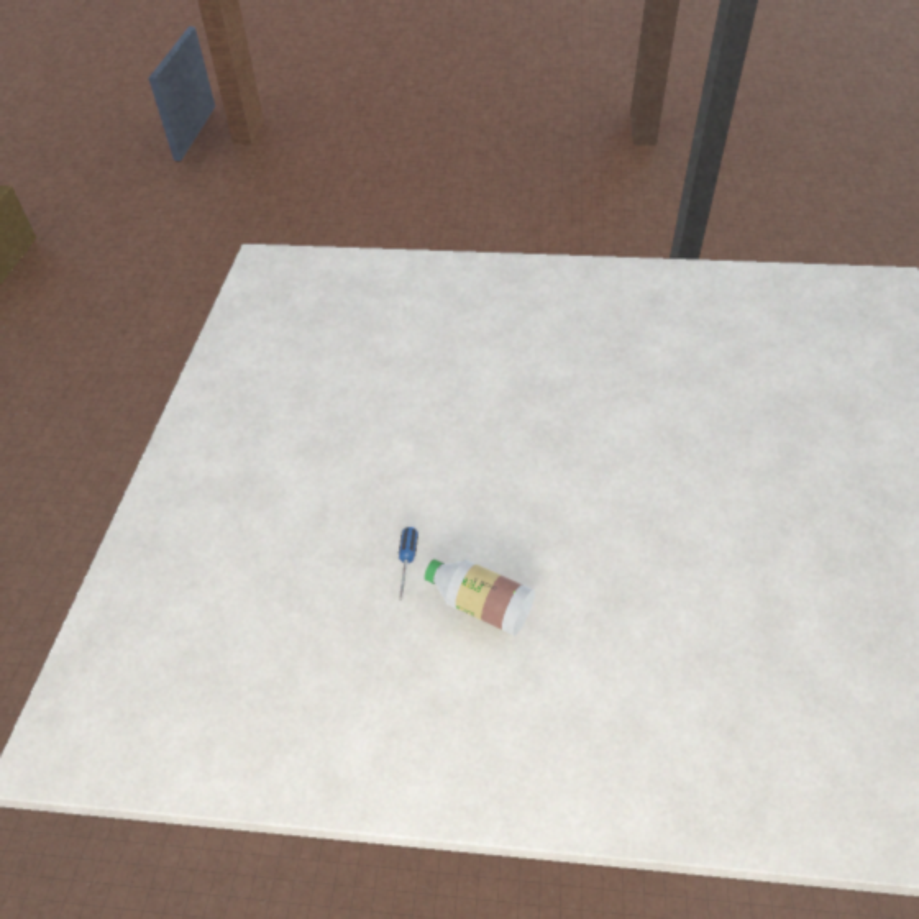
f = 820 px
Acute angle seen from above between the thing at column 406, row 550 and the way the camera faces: 6°
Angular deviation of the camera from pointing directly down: 41°
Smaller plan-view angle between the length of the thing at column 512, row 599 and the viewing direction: 59°
